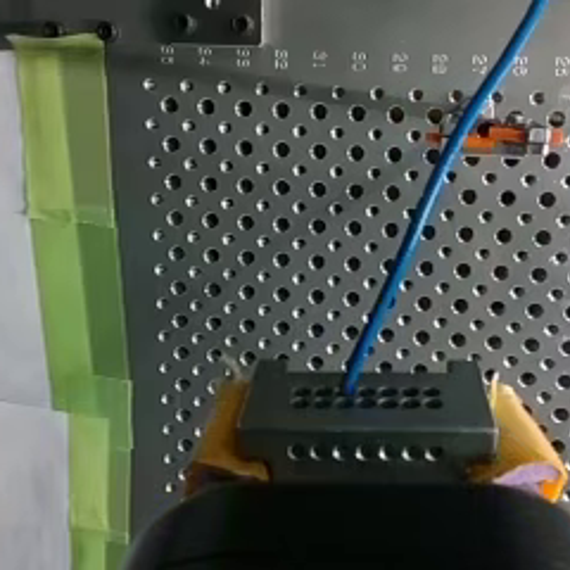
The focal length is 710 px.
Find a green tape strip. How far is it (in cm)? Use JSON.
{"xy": [62, 65], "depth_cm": 38.0}
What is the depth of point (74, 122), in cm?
38.8
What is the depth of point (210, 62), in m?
0.37
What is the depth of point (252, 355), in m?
0.42
